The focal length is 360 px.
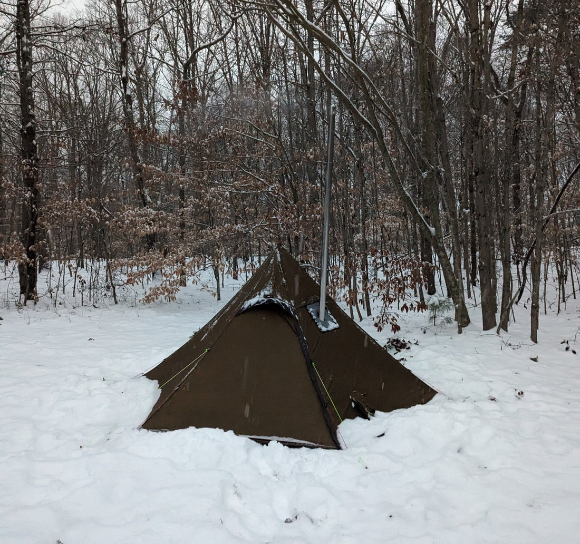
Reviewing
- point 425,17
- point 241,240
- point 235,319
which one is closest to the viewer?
point 235,319

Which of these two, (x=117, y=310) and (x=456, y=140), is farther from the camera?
(x=456, y=140)

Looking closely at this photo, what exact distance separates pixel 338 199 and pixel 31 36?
8356 mm

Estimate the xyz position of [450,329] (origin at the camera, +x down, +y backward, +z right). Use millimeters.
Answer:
(1007, -6355, 2802)

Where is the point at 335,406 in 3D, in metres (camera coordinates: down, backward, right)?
(1.24, -3.36, 0.42)

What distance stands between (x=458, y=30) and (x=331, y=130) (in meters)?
3.76

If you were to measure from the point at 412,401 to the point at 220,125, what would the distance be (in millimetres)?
7338

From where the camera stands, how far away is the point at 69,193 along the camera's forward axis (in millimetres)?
11320

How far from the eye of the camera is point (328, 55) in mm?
7629

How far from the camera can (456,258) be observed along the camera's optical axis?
22.9ft

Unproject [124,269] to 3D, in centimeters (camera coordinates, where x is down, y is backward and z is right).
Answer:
(-8, -1209, -549)

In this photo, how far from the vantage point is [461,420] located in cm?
330

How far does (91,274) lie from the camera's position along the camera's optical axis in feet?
33.2

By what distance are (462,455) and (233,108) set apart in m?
7.70

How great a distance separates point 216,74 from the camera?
11.4m

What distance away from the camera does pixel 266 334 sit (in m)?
3.49

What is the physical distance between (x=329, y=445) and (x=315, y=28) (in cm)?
459

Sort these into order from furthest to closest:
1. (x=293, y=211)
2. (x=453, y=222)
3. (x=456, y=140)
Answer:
(x=456, y=140) > (x=293, y=211) > (x=453, y=222)

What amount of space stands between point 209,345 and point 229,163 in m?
5.21

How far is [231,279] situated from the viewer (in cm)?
1644

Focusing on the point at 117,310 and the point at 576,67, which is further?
the point at 117,310

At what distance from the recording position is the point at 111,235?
662 inches

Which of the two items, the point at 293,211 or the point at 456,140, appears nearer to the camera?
the point at 293,211
